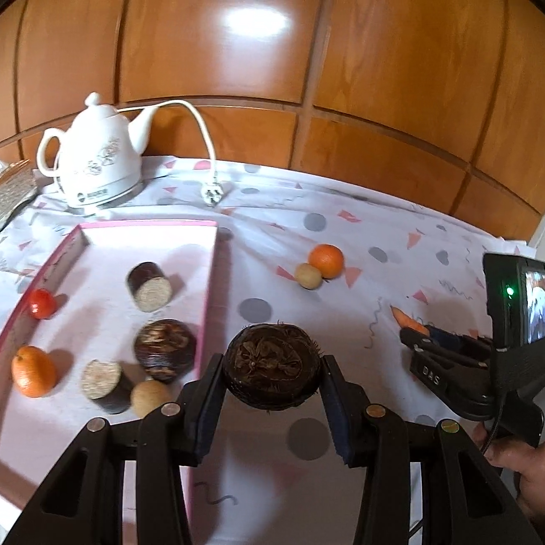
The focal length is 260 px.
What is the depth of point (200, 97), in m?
0.362
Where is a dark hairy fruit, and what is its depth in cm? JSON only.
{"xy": [272, 369], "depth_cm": 10.2}
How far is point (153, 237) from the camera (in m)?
0.272
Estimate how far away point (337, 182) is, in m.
0.452
